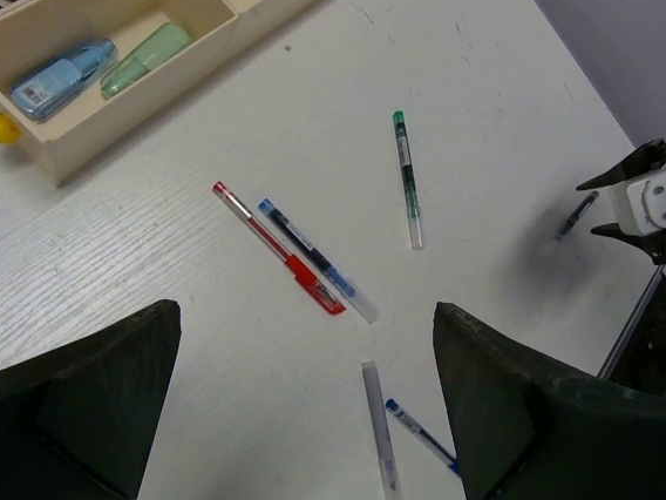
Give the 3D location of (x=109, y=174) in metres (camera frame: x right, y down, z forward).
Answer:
(-0.167, -0.056, 0.339)

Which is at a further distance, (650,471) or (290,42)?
(290,42)

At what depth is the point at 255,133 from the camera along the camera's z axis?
1.315ft

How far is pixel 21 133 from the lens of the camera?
28.0 cm

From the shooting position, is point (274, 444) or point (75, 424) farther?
point (274, 444)

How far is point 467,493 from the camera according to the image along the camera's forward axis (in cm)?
11.5

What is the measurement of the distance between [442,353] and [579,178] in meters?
0.546

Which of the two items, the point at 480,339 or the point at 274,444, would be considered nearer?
the point at 480,339

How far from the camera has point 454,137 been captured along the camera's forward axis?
19.93 inches

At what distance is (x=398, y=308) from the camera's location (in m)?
0.425

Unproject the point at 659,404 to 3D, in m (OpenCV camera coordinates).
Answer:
(0.048, 0.023, 0.067)

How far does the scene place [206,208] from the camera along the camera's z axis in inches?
14.45

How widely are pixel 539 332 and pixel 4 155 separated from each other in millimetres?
512

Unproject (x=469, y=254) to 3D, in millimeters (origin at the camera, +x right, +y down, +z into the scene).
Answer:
(141, 4, 478)

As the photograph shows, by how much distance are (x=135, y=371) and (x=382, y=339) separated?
1.033ft

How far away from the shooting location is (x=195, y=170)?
0.369m

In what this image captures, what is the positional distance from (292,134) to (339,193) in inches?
2.66

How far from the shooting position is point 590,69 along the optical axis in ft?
2.251

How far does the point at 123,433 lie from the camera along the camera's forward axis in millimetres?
107

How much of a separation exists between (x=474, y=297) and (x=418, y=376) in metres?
0.106

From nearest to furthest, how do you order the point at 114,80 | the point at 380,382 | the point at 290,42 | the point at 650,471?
the point at 650,471 → the point at 114,80 → the point at 380,382 → the point at 290,42

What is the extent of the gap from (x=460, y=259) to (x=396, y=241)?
0.252 feet

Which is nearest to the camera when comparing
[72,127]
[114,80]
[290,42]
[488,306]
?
[72,127]
